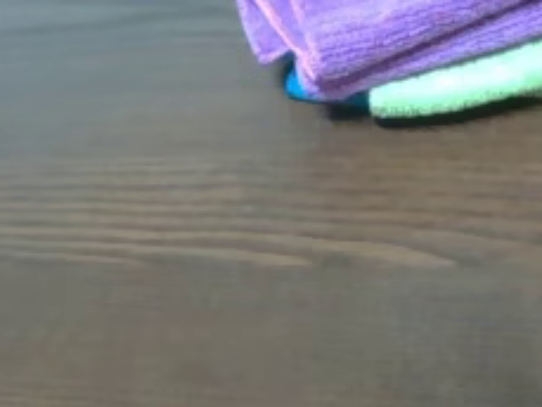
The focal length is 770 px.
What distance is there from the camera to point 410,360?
280 millimetres

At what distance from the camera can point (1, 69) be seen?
538mm

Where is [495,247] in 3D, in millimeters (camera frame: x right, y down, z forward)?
(95, 18, 317)

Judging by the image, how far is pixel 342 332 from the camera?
0.30 metres

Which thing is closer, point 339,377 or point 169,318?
point 339,377

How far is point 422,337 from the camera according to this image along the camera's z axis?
0.29 meters

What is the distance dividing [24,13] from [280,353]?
15.72 inches

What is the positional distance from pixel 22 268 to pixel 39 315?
37 mm

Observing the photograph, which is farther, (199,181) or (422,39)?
(199,181)

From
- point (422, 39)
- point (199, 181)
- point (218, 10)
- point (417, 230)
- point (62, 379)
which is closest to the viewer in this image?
point (62, 379)

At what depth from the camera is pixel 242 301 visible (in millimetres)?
324

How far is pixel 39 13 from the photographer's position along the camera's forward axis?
1.955 feet

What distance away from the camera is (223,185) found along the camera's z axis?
39.1cm

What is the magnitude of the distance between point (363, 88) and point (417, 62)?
2.9cm

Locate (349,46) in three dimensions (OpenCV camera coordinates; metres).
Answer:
(0.037, -0.072, 0.361)

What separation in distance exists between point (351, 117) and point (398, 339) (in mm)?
160

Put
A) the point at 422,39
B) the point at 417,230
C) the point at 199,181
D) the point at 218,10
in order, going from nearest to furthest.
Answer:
the point at 417,230
the point at 422,39
the point at 199,181
the point at 218,10

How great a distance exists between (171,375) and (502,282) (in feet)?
0.45

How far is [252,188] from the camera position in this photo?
38.4cm

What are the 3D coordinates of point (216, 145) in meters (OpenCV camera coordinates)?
(-0.027, -0.030, 0.418)

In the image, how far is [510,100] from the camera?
1.307 ft

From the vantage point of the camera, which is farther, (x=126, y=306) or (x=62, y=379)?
(x=126, y=306)

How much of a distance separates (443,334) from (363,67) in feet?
0.46
